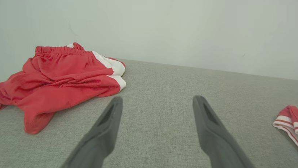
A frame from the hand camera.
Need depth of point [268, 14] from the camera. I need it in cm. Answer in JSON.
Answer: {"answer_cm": 52}
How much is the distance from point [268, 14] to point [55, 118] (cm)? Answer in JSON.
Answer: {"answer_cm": 62}
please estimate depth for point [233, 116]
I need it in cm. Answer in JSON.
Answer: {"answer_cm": 26}
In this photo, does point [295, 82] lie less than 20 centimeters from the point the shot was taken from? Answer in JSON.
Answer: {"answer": false}
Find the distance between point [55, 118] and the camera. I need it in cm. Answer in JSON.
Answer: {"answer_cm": 24}
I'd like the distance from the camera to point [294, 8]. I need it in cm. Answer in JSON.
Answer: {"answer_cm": 50}
